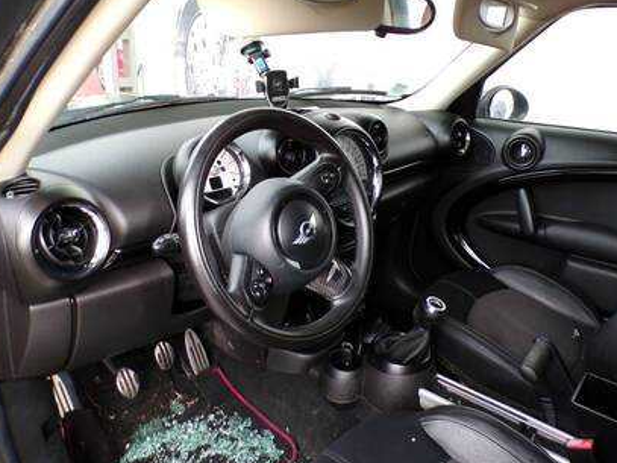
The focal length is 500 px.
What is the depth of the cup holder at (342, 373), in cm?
127.5
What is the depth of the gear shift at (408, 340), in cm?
117.5
